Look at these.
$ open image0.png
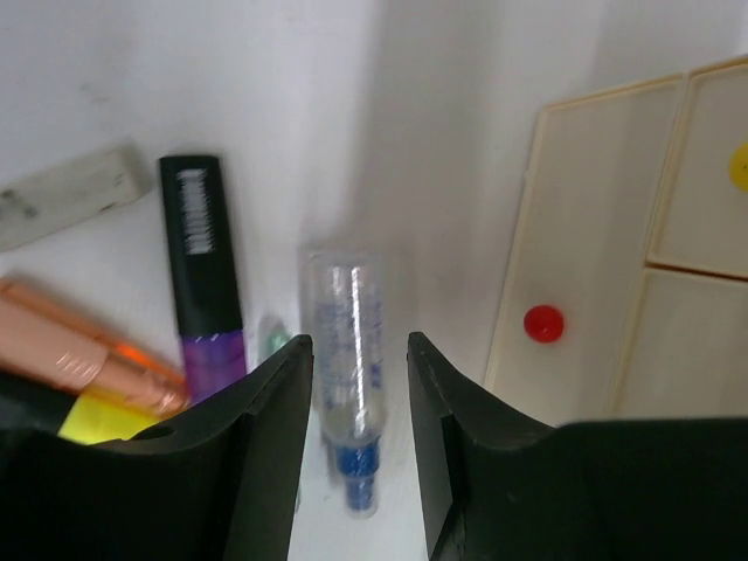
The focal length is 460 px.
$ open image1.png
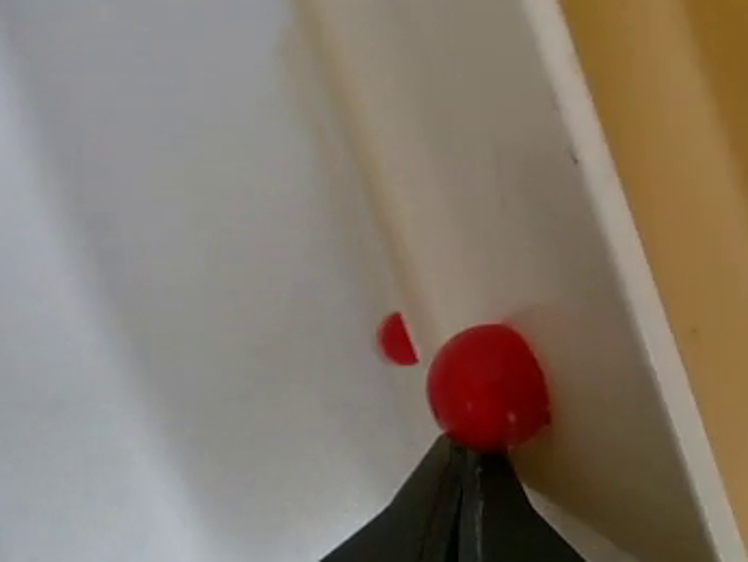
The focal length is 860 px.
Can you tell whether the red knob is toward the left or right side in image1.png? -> right
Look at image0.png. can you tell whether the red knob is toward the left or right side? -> right
